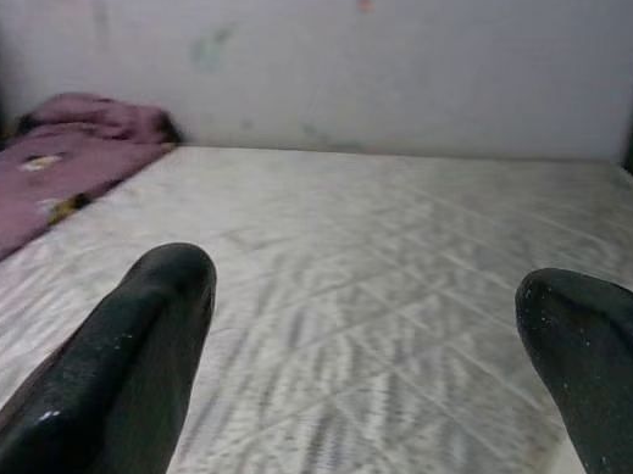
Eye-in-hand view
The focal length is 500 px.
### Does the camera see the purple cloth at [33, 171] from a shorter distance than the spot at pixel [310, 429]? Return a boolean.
False

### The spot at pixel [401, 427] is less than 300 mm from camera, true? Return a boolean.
False

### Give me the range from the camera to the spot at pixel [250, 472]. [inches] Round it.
Around 20 in

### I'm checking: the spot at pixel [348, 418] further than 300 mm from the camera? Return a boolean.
True

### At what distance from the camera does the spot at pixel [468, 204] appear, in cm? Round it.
Around 109 cm

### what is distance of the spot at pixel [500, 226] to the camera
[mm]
Around 989 mm

